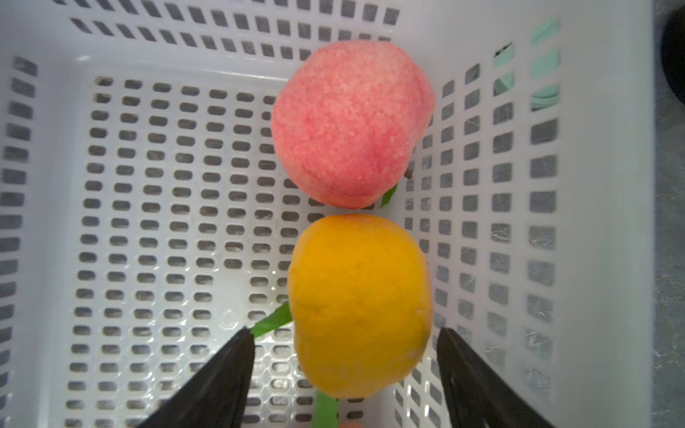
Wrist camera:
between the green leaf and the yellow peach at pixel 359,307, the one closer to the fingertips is the yellow peach.
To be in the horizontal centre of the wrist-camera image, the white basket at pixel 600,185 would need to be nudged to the left.
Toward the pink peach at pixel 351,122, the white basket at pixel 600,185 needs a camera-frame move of 0.065 m to the left, 0.024 m up and 0.026 m forward.
